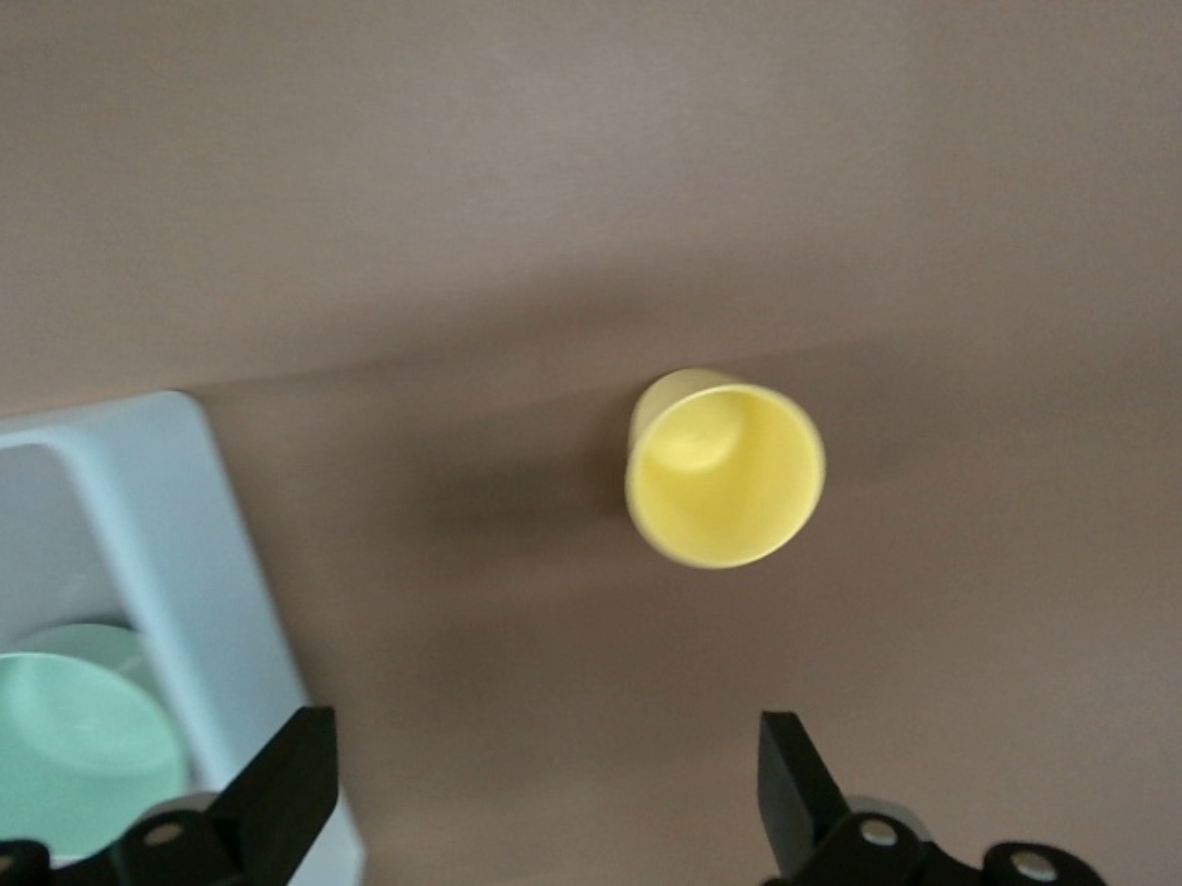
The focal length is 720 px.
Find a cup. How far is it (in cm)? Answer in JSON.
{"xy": [724, 480], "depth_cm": 35.2}
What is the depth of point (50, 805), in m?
0.39
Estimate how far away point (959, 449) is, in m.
0.38
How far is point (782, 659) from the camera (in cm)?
41.4
